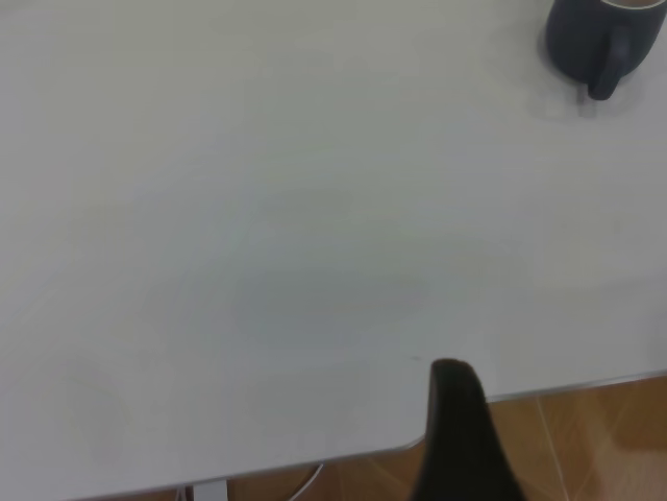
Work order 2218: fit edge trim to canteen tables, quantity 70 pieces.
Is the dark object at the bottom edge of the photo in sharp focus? No, it looks blurry and out of focus.
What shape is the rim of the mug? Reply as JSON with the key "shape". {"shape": "round"}
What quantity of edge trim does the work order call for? 70 pieces
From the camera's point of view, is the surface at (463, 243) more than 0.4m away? yes
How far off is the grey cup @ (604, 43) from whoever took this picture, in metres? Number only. 0.517
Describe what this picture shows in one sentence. A mostly empty white tabletop is seen from above, with a dark mug in the top right corner, a brown wood-look floor beyond the table's edge, and a blurry dark gripper finger at the bottom.
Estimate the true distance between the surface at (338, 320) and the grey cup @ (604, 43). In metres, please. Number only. 0.309
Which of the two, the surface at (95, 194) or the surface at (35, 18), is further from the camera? surface at (35, 18)
